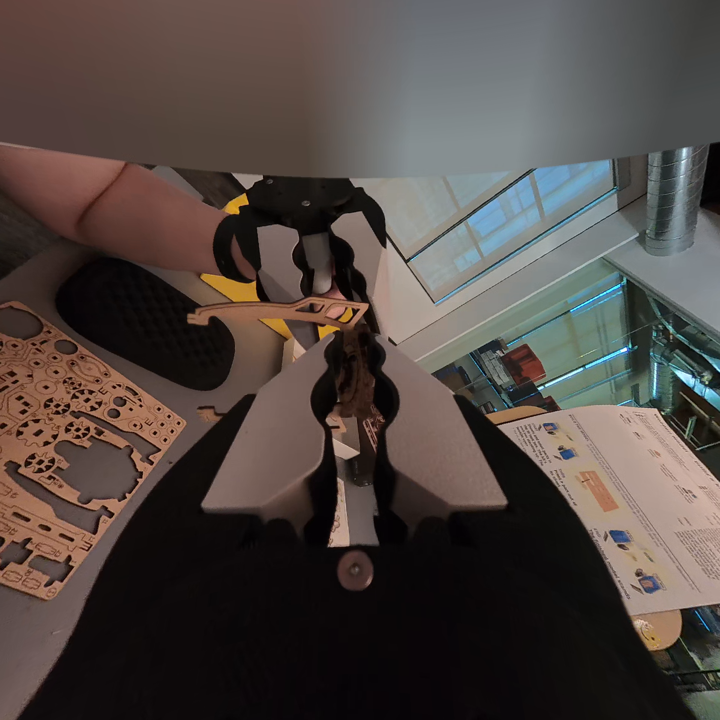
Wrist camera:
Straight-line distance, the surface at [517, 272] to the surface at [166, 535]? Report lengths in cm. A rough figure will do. 403 cm
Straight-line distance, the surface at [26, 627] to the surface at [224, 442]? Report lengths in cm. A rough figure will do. 25 cm
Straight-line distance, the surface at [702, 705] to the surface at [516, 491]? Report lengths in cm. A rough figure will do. 695 cm
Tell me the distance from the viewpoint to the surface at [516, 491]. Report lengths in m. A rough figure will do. 0.07 m
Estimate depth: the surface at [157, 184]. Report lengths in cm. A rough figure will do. 32 cm
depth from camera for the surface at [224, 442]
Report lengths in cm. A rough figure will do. 8 cm
